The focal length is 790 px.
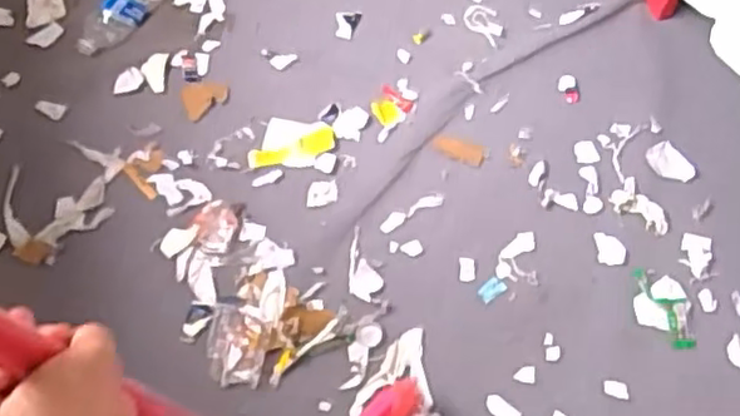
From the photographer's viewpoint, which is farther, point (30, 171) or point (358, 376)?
point (30, 171)

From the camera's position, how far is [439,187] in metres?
1.407

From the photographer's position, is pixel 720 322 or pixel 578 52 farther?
pixel 578 52

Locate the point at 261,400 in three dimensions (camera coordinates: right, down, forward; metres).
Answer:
(-0.160, 0.288, 1.233)

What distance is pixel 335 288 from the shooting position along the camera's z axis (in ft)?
4.342

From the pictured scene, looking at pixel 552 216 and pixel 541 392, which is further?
pixel 552 216

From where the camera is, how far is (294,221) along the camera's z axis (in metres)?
1.386

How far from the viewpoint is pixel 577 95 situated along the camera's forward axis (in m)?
1.492

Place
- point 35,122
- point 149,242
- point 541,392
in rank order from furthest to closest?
point 35,122
point 149,242
point 541,392

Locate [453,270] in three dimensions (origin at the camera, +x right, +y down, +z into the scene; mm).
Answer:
(142, 105, 1337)

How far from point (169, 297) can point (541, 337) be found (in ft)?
1.970

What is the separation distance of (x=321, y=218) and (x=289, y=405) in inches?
12.74

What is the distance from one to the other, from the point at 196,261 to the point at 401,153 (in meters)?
0.403

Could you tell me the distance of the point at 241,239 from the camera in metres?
1.368

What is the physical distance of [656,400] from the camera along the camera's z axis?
121.7 centimetres

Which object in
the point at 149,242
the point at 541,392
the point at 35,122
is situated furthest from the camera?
the point at 35,122

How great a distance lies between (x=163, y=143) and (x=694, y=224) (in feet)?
3.132

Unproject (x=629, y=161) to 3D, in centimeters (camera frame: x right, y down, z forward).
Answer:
(48.4, -8.7, 143.2)

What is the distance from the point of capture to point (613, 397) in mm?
1229

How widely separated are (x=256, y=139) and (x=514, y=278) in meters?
0.528

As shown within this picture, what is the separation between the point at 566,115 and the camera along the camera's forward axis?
1.474 m

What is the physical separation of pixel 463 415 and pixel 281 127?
60.8 centimetres

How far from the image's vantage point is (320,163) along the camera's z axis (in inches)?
56.42
